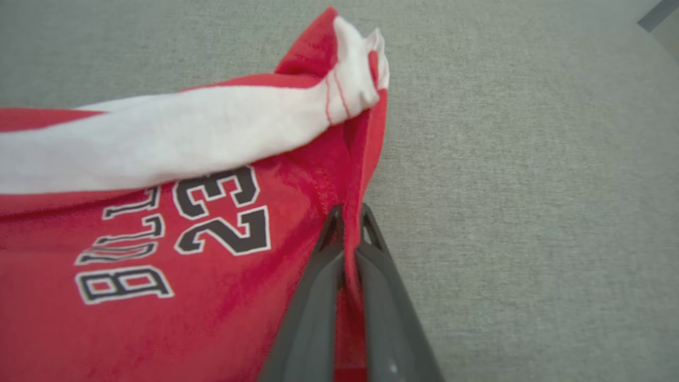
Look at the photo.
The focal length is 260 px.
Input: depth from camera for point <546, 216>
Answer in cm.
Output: Roughly 12.3 cm.
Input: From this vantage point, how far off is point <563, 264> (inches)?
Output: I'd estimate 4.6 in.
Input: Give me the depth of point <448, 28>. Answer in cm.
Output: 16.6 cm from the camera.
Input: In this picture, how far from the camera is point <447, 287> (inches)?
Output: Somewhere near 4.2 in.
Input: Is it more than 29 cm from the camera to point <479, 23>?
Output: no
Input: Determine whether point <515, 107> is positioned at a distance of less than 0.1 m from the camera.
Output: no
